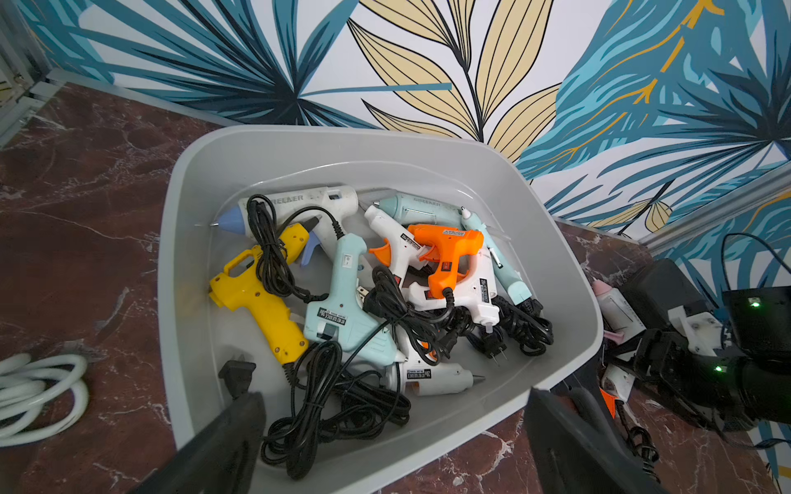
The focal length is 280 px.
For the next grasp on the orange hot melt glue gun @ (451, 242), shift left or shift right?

Right.

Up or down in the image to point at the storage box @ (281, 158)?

Up.

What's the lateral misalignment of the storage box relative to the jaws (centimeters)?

Left by 13.4 cm.

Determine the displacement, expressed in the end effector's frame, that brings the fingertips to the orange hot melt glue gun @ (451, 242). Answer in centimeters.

Right by 6.9 cm / down by 6.1 cm / forward by 24.0 cm.

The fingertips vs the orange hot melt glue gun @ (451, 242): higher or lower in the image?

Lower.

